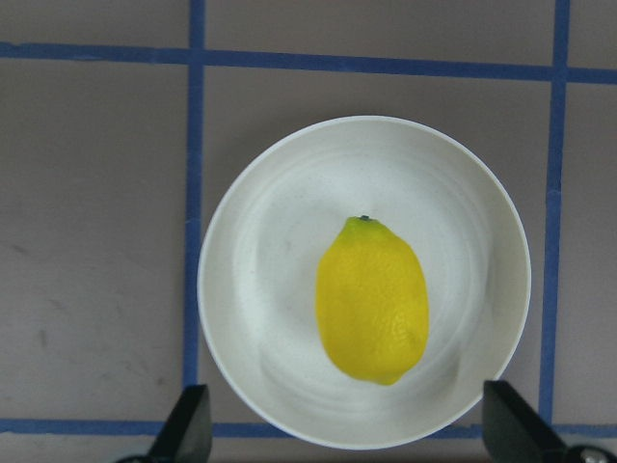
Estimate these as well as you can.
1. Position of the lemon w.r.t. the fingertips, camera axes x right, y down, z forward, in cm.
(1.9, -2.4, 6.4)
